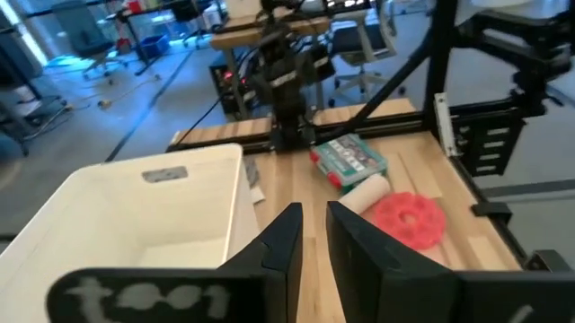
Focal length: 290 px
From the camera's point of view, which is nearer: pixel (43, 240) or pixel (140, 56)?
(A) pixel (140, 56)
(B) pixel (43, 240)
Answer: (B)
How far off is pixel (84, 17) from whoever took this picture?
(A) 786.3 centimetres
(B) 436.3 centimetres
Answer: (B)
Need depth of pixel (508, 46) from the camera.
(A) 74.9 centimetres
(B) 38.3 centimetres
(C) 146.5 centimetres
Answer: (A)
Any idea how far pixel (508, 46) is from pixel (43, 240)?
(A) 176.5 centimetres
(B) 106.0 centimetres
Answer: (B)
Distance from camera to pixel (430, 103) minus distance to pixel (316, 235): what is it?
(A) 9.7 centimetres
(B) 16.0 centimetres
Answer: (B)
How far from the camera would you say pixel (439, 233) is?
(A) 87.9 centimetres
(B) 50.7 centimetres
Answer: (B)
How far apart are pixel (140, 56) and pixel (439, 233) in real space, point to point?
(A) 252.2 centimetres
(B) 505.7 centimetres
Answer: (B)
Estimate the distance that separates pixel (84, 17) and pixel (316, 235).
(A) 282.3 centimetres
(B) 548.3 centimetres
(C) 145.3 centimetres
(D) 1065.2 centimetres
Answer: (B)
